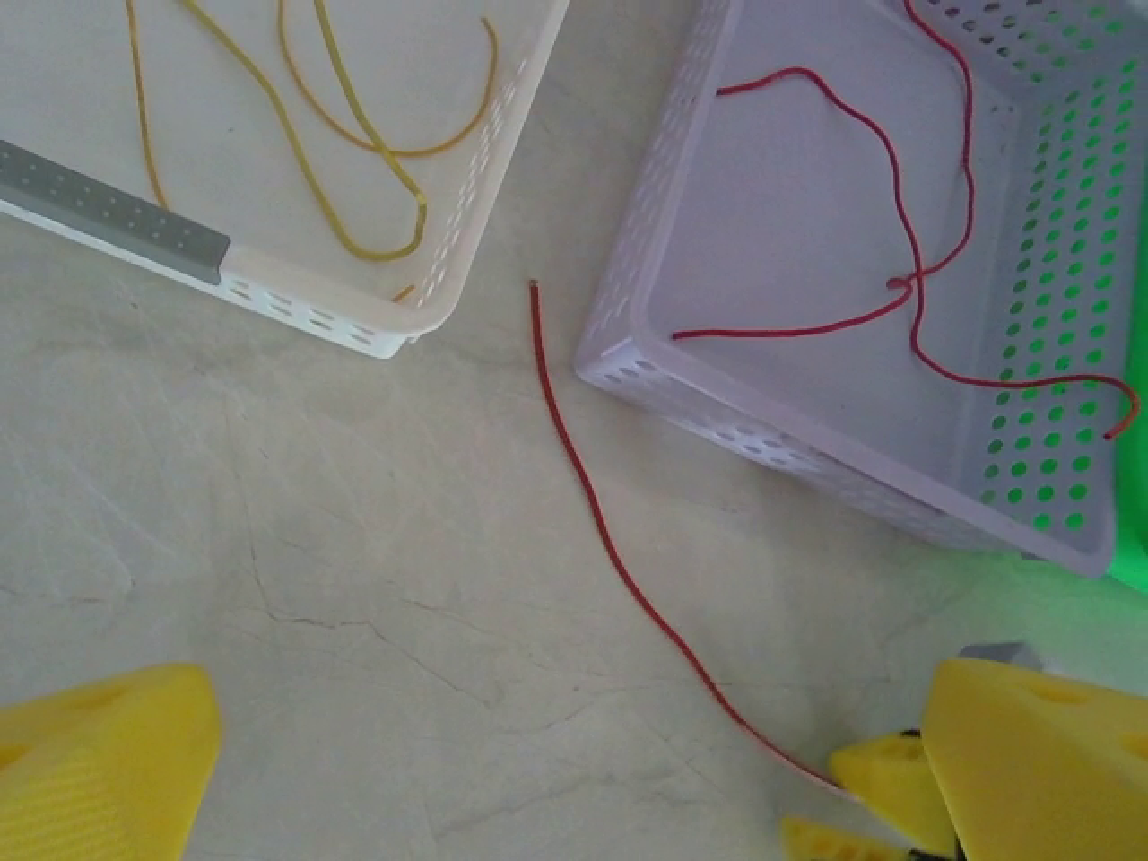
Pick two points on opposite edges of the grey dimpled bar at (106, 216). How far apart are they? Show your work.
Real span ≈ 1.5 cm
Endpoints: (98, 238), (118, 190)
Apparent span = √((118 − 98)² + (238 − 190)²) = 52 px
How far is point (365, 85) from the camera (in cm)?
30.1
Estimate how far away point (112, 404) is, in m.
0.251
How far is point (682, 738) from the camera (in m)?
0.312
